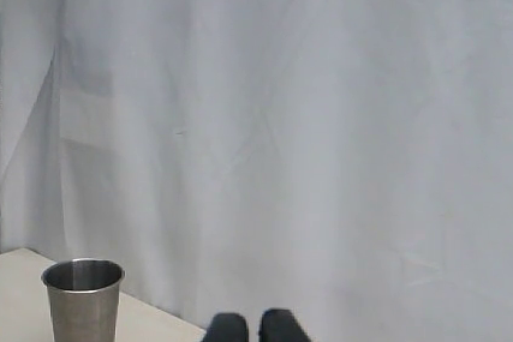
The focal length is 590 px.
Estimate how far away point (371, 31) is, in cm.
59.4
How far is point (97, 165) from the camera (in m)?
0.85
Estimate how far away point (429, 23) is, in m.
0.56
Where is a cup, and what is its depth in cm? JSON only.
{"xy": [82, 287], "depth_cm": 70.3}
